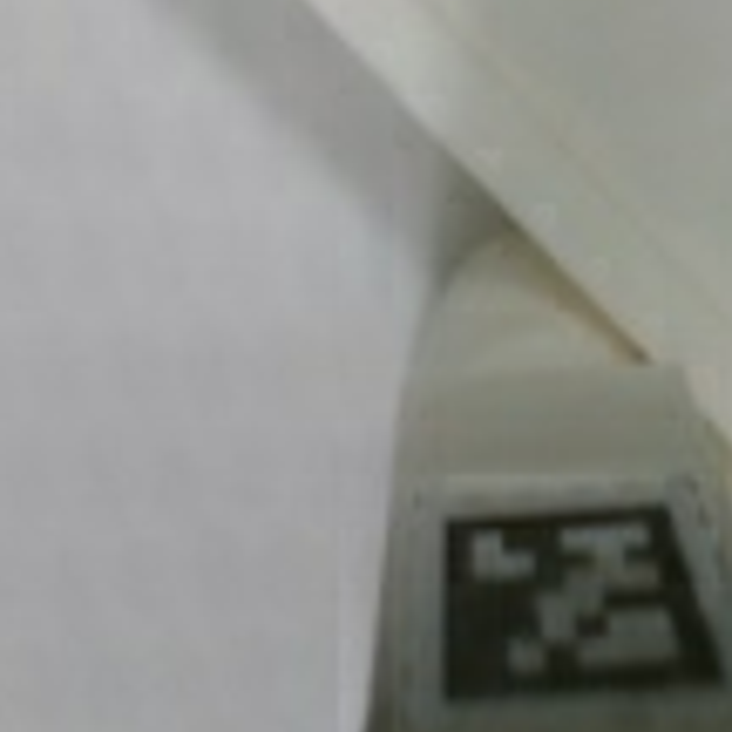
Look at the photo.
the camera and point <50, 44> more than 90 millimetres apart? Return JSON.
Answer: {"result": true}
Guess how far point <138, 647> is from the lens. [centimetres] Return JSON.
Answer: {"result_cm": 16.0}
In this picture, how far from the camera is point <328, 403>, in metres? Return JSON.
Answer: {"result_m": 0.150}
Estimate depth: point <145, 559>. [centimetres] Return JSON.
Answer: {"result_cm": 15.7}
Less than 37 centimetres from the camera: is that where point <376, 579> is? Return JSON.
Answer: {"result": true}
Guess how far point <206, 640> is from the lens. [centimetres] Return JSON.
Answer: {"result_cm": 15.9}
